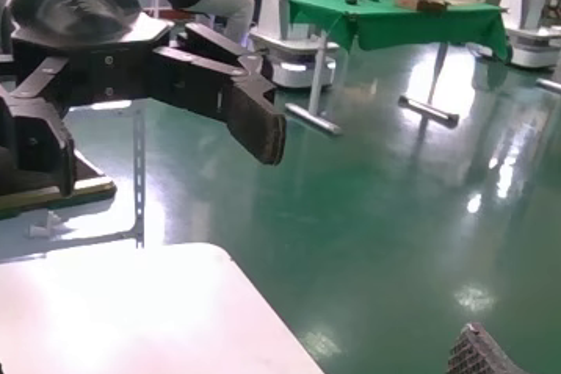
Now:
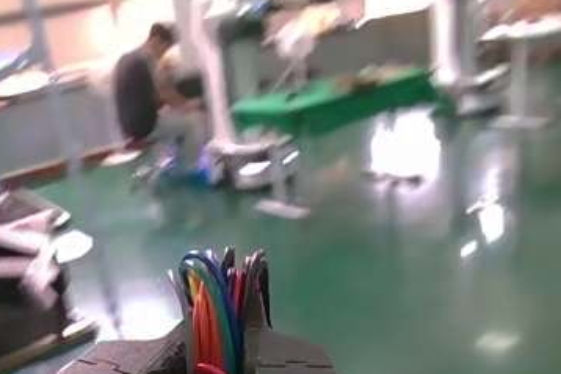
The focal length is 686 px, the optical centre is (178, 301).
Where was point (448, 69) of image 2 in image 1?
[514, 14]
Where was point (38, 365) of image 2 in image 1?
[45, 210]
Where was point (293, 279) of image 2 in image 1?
[308, 187]
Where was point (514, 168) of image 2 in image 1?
[543, 134]
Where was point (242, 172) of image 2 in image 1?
[282, 68]
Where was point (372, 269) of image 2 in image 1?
[384, 199]
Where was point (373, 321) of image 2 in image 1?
[374, 249]
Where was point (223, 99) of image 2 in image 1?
out of view
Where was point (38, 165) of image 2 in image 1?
hidden
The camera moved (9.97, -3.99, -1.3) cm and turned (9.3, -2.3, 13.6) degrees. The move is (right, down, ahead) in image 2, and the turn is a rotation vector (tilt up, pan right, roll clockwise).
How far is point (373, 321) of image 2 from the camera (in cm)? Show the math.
Match in image 1: (374, 249)
Lens distortion: small
Without the rotation = (374, 249) rotated by (-9.3, 2.3, -13.6) degrees = (398, 311)
Parallax in x = 398 − 373 = 25 px
Pixels from centre = 398 − 178 = 220 px
Depth = (focal length × move right − pixels from centre × move ahead) / parallax = (686 × 9.97 − 220 × (-1.3)) / 25 = (6839.42 − (-286)) / 25 = 7125.42 / 25 = 285.0 cm
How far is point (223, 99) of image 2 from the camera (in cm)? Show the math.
Match in image 1: out of view, so can't triangulate
Depth by eye ≈ 448.2 cm
